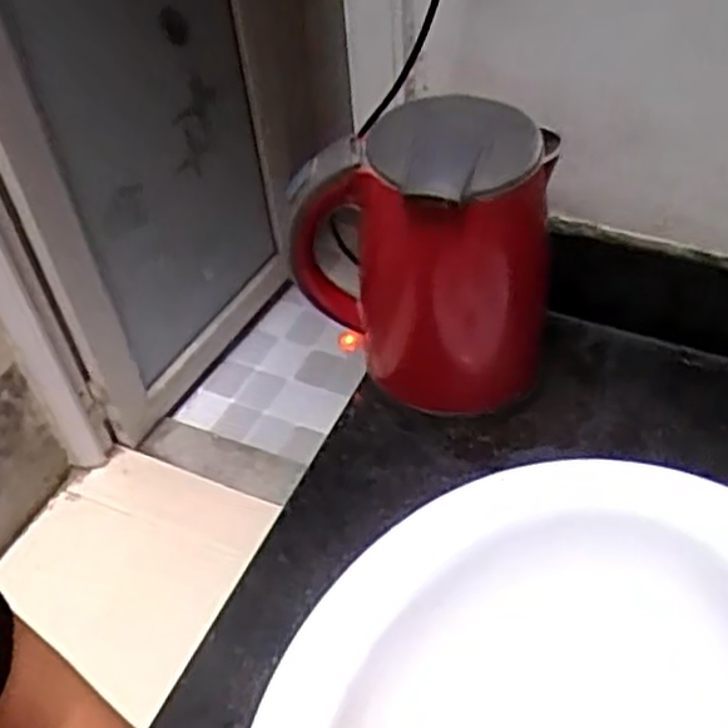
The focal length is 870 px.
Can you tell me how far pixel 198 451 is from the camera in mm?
1563

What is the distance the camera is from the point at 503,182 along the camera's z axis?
57.9 cm

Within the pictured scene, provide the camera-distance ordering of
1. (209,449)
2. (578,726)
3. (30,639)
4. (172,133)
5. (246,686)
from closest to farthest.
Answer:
(30,639) → (246,686) → (578,726) → (172,133) → (209,449)

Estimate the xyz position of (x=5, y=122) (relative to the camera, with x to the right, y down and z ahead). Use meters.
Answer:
(-0.454, -0.307, 1.134)

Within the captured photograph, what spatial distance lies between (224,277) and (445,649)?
3.894 feet

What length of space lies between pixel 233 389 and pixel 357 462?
3.259 ft

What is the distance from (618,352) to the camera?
2.582 ft

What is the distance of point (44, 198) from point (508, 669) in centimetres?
90.7

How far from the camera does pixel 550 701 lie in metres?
0.68

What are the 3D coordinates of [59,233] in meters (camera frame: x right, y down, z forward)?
(-0.433, -0.186, 1.269)

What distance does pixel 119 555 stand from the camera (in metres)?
1.48

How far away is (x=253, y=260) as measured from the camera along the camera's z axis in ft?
5.71

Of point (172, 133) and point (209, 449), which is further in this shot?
point (209, 449)

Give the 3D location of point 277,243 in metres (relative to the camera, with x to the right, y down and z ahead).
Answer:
(-0.171, -0.239, 1.750)

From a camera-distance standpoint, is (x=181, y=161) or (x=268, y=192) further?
(x=268, y=192)

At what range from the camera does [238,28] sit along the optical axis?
4.761 ft

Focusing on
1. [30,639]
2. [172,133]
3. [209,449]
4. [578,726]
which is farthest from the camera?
[209,449]

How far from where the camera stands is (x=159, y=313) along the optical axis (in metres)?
1.74

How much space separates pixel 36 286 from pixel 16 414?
0.23m

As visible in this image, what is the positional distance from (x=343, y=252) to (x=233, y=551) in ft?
2.83

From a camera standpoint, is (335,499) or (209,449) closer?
(335,499)

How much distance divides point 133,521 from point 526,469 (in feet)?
3.18

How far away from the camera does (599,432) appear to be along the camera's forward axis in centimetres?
70.9
